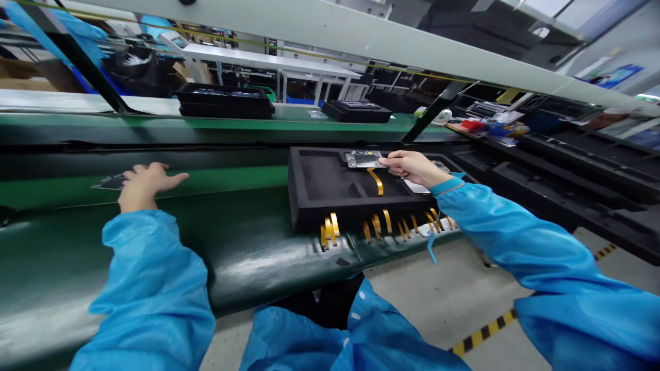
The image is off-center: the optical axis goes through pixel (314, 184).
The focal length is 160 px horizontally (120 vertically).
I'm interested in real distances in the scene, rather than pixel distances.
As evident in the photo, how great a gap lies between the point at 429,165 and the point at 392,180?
97 mm

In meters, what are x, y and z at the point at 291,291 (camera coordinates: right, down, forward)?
(-0.049, 0.302, 0.340)

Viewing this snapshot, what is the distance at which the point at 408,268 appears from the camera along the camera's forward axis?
1116 millimetres

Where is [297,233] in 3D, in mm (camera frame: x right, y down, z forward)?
(-42, 170, 412)

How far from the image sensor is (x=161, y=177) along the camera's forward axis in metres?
0.335

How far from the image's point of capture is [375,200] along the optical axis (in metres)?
0.301

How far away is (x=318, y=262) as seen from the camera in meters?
0.370

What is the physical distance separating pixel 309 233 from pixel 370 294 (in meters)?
0.305

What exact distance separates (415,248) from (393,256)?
83 mm

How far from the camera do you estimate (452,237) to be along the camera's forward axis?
0.553 metres

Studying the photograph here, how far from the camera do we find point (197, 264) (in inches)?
11.77

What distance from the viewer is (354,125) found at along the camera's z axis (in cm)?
100.2

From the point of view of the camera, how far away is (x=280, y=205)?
45.9 centimetres

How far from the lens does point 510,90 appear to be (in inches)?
46.11

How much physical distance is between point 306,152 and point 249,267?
35.9 cm

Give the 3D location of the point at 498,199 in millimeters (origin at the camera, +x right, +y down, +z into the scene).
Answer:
(321, 36, 279)

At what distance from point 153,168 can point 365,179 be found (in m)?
0.475

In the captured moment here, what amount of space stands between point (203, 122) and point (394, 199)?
918mm
